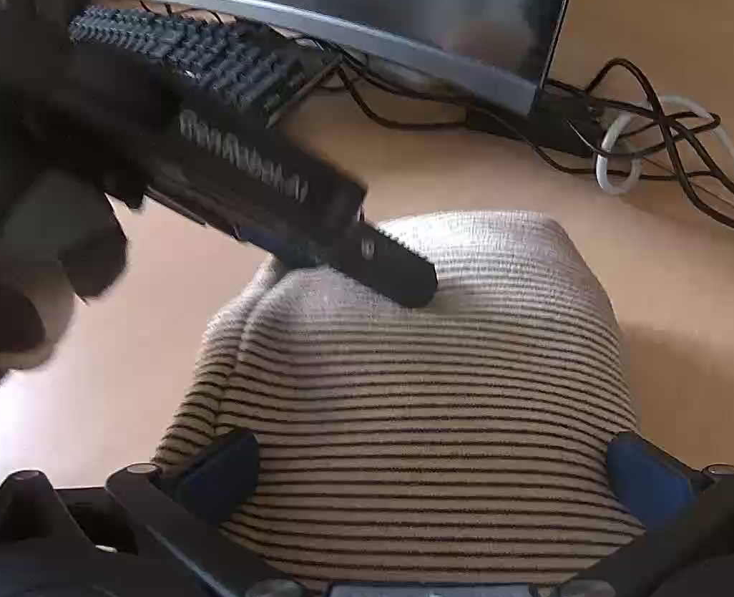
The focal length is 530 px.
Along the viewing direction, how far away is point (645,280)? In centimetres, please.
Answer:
28
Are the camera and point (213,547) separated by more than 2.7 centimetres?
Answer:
yes
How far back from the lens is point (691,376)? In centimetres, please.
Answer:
23
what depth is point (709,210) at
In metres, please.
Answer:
0.32
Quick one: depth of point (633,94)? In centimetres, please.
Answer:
35
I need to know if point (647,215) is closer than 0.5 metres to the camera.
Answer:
yes
